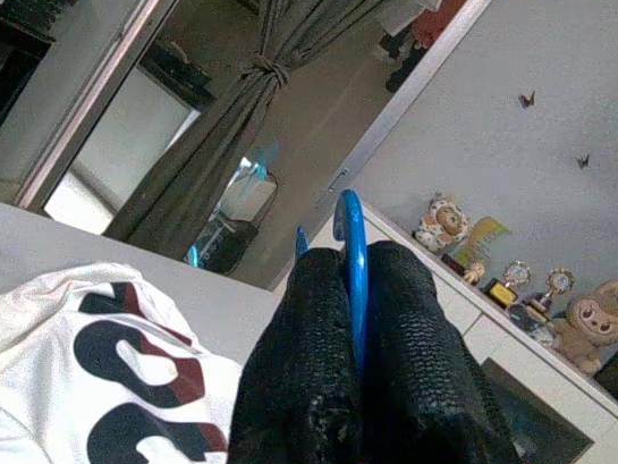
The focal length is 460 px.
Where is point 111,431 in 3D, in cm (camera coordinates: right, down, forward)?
(-12.2, 12.3, 28.5)

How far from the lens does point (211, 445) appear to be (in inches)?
12.88

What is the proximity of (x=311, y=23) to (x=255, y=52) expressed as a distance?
18.5 centimetres

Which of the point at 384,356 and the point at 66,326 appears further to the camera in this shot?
the point at 66,326

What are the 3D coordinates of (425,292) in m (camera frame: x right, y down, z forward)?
(0.019, 0.010, 0.075)

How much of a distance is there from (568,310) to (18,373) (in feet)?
4.13

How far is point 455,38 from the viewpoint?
1.34m

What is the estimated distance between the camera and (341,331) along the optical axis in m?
0.07

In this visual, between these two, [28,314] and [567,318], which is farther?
[567,318]

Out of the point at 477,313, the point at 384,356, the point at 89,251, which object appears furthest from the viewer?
the point at 477,313

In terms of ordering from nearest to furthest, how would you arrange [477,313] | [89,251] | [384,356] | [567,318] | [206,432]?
[384,356] < [206,432] < [89,251] < [477,313] < [567,318]

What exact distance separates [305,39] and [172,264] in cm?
95.7

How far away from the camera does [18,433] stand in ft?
0.80

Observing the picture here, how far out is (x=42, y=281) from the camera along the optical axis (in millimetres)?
356

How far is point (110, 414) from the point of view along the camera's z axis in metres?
0.29

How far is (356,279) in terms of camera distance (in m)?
0.08

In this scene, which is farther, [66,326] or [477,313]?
[477,313]

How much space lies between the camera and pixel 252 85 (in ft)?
4.35

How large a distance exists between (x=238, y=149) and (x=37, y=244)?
0.95m

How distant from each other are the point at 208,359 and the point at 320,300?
0.36 metres

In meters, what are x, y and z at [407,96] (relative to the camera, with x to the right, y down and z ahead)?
(0.303, -0.414, 1.378)

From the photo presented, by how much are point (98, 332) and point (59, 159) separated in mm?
1571

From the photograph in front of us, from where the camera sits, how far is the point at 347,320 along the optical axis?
0.07 m
